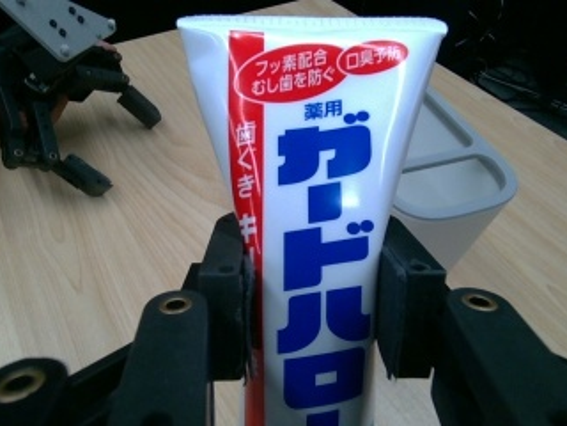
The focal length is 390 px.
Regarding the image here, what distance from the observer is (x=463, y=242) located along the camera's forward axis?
0.701 feet

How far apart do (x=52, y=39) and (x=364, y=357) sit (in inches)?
10.56

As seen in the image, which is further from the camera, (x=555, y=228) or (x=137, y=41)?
(x=137, y=41)

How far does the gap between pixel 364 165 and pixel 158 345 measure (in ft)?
0.16

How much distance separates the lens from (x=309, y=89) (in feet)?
0.23

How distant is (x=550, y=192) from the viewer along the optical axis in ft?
1.19

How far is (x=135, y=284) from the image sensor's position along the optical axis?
0.27 m

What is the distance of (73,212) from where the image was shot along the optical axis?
304mm

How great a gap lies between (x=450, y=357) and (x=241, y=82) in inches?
2.46

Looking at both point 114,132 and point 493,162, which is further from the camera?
point 114,132

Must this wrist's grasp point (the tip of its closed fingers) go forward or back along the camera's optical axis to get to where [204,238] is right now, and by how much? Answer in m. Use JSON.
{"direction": "forward", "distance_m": 0.185}

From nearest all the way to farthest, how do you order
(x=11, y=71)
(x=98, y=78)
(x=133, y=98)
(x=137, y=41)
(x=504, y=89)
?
(x=11, y=71) → (x=98, y=78) → (x=133, y=98) → (x=137, y=41) → (x=504, y=89)

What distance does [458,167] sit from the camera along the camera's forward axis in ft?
0.71

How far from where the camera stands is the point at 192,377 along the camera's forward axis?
51 millimetres

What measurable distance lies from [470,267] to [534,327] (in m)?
0.06

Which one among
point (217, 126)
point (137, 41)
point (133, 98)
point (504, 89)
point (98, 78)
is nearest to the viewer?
point (217, 126)

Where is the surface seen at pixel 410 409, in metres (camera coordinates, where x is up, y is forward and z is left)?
(-0.117, 0.230, -0.075)

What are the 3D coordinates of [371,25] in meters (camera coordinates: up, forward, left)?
(0.034, 0.071, -0.016)

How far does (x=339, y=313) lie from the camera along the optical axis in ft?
0.27

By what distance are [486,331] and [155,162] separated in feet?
1.08

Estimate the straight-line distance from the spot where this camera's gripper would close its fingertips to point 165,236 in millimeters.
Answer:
208

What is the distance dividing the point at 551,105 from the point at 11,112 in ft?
6.51

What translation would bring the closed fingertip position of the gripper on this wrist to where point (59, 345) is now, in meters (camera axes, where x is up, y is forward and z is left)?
(-0.077, 0.125, 0.147)

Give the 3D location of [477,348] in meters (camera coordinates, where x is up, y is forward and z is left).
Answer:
(-0.020, 0.058, -0.029)

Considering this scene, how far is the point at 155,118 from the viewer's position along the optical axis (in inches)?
14.29

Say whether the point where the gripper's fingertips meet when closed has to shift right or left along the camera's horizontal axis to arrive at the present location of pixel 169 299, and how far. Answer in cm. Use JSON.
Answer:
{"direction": "left", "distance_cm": 2.6}
